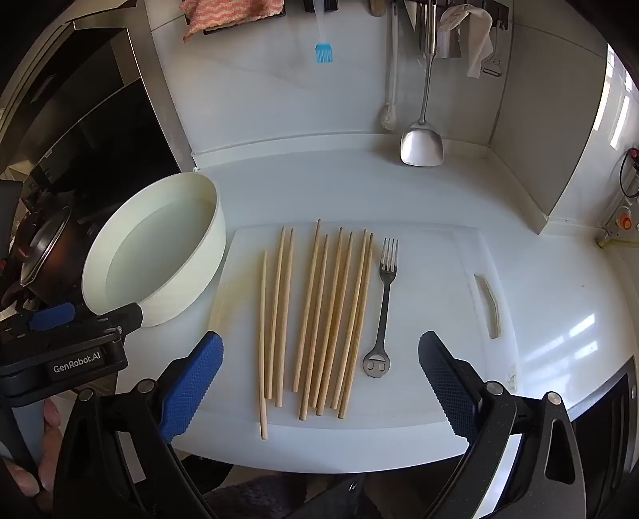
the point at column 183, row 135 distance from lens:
0.444 m.
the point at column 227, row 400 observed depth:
0.230 m.
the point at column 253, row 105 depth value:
0.416 m.
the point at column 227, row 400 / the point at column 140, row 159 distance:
0.532 m.
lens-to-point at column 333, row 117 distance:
0.449 m.
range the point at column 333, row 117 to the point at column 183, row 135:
0.348 m.
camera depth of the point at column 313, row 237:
0.342 m.
